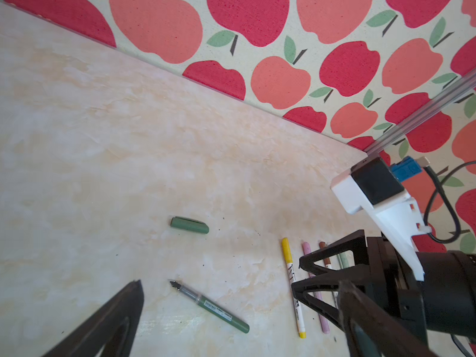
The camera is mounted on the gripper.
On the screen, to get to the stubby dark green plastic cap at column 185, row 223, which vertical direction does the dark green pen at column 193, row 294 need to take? up
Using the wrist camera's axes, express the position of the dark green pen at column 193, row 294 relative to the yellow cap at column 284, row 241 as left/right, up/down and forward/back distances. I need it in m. 0.145 metres to the left, then 0.030 metres down, then 0.114 metres back
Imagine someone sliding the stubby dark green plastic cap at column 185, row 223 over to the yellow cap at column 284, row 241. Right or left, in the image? right
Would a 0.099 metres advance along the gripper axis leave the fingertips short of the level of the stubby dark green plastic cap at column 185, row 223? yes
